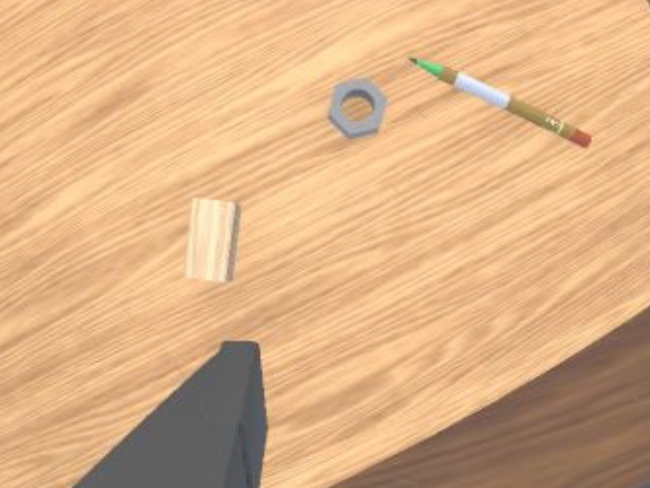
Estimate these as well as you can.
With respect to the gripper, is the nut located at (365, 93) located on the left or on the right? Left
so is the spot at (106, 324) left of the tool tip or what Yes
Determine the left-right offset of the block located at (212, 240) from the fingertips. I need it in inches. Left 4.2 inches
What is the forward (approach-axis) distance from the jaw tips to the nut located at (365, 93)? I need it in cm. About 28.0 centimeters
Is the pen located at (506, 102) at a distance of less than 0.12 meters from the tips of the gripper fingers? No
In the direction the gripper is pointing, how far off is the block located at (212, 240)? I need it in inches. About 8.9 inches
